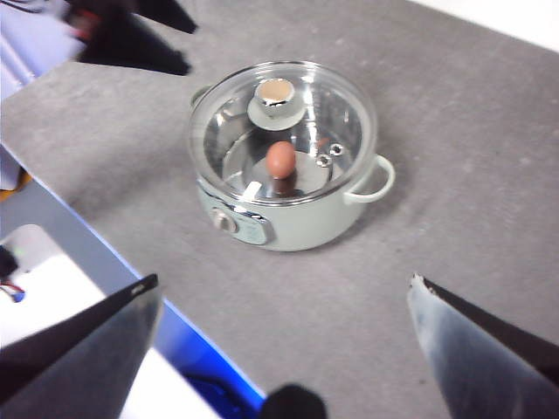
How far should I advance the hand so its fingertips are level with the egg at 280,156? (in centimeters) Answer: 40.1 centimeters
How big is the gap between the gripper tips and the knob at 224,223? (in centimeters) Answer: 35.4 centimeters
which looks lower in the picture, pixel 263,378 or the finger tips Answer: pixel 263,378
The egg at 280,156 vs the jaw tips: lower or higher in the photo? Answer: higher
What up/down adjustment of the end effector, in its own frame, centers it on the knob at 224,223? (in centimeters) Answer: down 11.8 centimeters
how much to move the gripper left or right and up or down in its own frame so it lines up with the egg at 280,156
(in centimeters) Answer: left 0.6 centimeters, then down 5.4 centimeters
